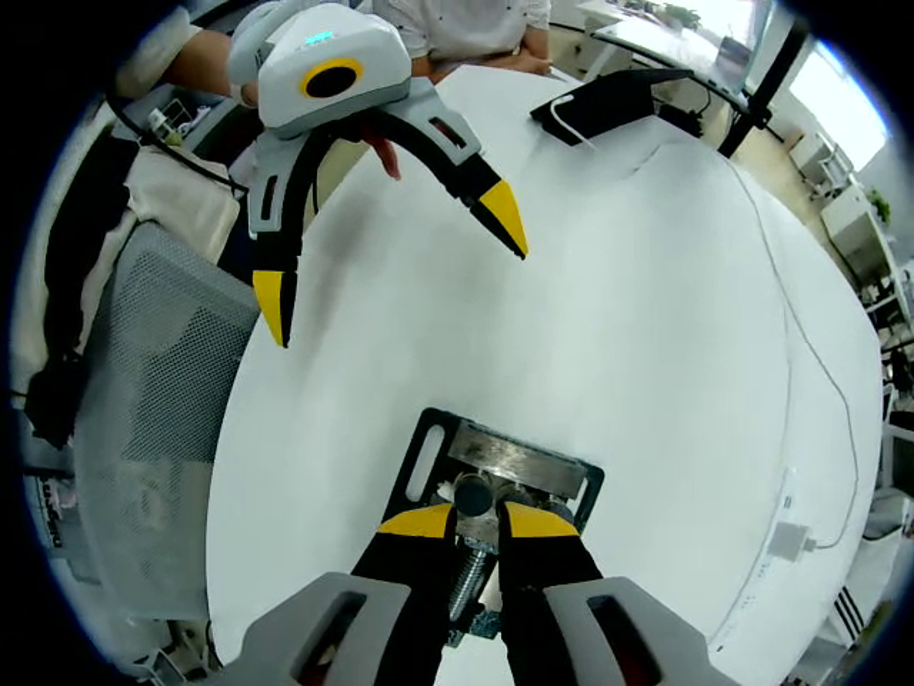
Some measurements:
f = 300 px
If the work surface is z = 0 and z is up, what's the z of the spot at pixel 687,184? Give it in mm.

Its height is 0mm.

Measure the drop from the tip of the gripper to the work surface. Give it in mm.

I'd estimate 75mm.

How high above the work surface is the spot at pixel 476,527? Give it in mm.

Its height is 45mm.

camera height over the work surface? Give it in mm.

The camera is at 211mm.

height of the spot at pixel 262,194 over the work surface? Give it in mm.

It's 116mm up.

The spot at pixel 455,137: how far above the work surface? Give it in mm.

Its height is 104mm.

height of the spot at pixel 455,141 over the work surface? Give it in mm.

It's 102mm up.

